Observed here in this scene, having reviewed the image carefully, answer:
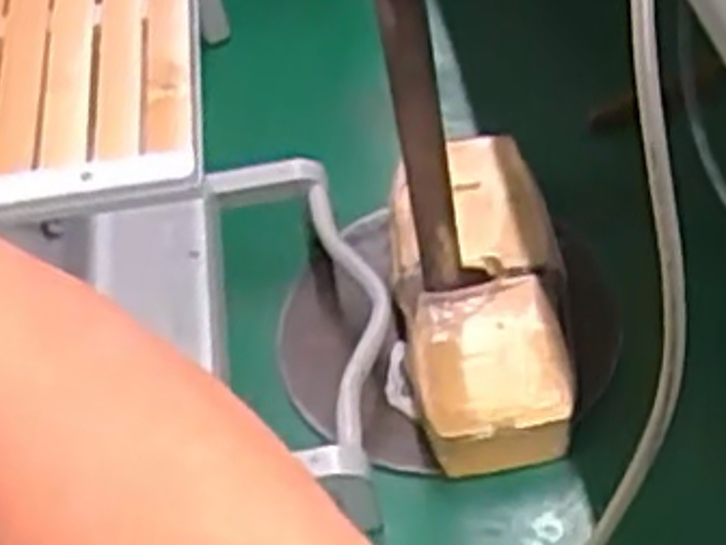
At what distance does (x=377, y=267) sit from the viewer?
1321 millimetres

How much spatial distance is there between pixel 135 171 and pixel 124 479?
1.866 feet

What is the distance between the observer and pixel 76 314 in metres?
0.341

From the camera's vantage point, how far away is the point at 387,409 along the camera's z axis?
3.987 ft

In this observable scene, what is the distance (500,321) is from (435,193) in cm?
17.2

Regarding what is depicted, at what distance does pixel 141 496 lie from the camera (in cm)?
30.2

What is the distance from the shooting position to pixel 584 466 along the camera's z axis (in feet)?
3.775

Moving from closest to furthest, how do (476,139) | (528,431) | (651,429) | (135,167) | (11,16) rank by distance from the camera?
(651,429) < (135,167) < (11,16) < (528,431) < (476,139)

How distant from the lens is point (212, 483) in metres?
0.308

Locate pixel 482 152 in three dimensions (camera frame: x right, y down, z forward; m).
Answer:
(0.124, -0.124, 1.313)

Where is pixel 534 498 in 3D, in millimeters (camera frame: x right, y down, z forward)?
(157, 206, 1176)

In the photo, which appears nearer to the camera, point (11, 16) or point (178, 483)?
point (178, 483)

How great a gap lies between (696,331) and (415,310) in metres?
0.291

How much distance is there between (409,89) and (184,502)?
73.4cm

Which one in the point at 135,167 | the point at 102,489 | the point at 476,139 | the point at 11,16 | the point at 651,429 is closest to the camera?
the point at 102,489

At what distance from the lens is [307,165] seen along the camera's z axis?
1317 mm

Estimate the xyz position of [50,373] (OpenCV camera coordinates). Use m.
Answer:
(-0.076, 0.024, 0.321)

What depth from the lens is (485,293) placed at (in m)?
1.200

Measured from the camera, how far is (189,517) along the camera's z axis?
301 mm

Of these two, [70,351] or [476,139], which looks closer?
[70,351]

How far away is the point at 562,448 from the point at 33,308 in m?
0.868

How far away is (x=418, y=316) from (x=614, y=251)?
1.062 ft

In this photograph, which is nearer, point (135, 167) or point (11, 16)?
point (135, 167)
